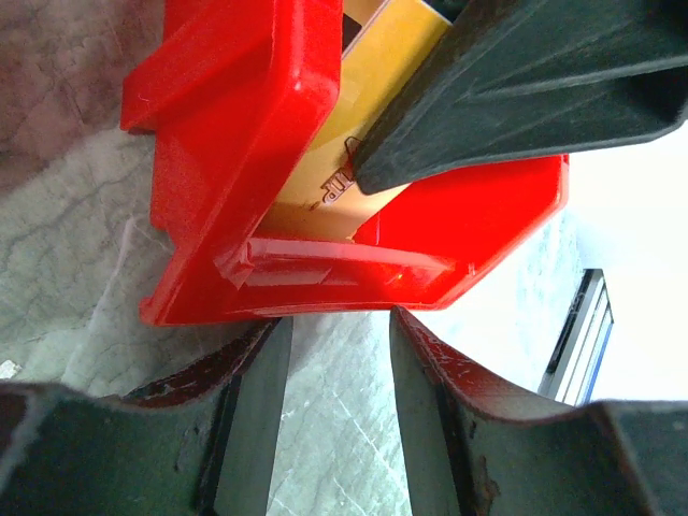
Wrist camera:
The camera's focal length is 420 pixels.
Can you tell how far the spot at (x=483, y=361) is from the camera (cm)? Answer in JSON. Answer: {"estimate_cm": 26.5}
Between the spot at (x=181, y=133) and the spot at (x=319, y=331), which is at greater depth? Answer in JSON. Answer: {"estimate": "spot at (x=319, y=331)"}
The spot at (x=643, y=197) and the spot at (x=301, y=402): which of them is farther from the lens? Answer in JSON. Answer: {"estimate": "spot at (x=643, y=197)"}
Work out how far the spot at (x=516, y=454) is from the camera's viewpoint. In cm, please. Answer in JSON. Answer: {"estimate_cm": 4.4}
